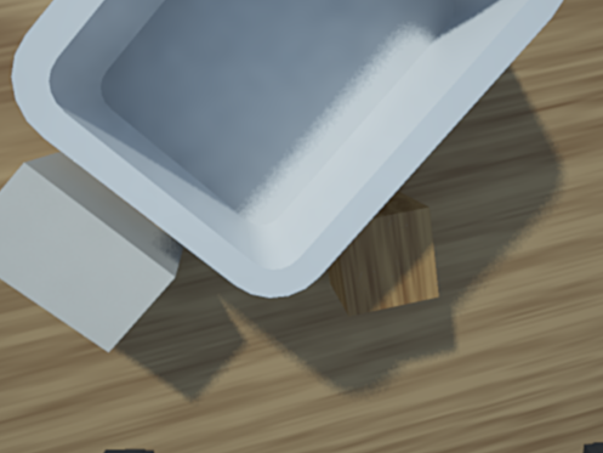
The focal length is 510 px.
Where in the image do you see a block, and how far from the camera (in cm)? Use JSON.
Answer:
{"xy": [73, 248], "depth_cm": 15.0}

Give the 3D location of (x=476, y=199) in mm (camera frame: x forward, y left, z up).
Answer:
(201, -69, 11)

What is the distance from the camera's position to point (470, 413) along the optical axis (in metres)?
0.224

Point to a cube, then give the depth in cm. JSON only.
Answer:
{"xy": [387, 260], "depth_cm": 16.7}

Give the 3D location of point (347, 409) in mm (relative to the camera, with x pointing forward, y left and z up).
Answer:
(215, -19, -77)

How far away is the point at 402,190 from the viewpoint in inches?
7.71

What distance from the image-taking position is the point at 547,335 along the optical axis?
221mm

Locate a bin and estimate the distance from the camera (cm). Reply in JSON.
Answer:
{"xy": [278, 75], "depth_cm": 17.6}

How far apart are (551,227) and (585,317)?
46mm

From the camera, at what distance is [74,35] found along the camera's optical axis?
0.387ft

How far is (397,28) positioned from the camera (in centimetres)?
17.8

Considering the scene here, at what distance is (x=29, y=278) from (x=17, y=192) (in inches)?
1.01

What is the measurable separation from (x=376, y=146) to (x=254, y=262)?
5.0 centimetres

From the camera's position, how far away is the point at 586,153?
0.667 ft

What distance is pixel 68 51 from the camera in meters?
0.122

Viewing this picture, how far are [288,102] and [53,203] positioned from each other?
8.2 centimetres

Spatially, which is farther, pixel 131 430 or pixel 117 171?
pixel 131 430

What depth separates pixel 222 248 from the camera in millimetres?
135
